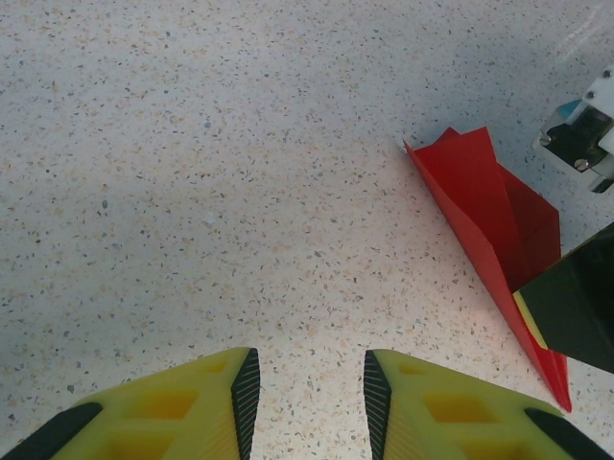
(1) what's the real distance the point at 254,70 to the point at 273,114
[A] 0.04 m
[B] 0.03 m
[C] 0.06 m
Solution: [A] 0.04 m
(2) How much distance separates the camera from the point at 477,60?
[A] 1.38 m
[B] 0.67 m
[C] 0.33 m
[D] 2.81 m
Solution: [C] 0.33 m
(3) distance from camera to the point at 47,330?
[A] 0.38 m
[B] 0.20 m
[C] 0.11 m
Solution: [B] 0.20 m
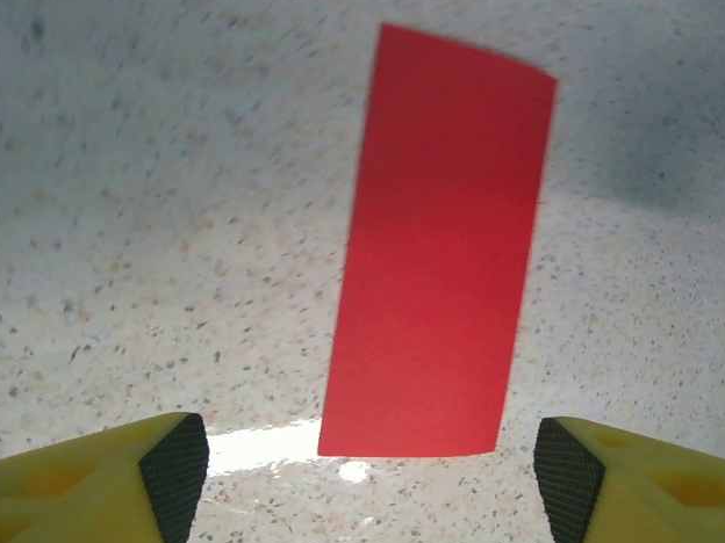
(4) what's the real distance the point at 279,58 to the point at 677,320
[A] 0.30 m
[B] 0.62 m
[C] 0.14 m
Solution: [A] 0.30 m
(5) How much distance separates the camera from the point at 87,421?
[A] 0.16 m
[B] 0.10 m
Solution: [A] 0.16 m
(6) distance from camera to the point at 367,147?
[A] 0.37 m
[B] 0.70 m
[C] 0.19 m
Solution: [C] 0.19 m
